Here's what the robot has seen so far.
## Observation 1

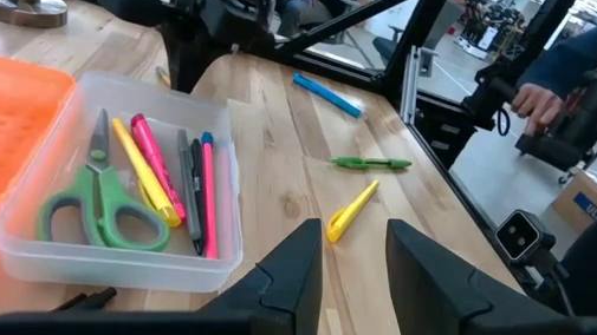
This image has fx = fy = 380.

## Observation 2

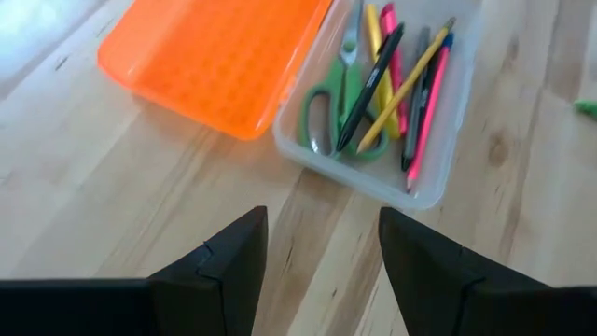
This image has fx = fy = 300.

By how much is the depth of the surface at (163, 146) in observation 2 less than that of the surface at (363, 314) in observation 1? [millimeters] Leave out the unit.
55
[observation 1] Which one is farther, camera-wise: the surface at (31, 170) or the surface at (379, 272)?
surface at (379, 272)
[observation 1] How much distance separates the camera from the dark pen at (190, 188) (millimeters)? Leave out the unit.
318
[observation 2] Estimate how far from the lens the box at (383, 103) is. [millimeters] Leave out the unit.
258
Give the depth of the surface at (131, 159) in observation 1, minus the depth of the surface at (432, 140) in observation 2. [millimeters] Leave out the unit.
62
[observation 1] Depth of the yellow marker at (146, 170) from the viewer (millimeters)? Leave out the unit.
314
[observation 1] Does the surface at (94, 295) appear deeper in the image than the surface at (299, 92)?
no
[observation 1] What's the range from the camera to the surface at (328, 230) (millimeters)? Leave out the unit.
347
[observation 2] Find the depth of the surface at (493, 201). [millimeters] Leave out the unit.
263
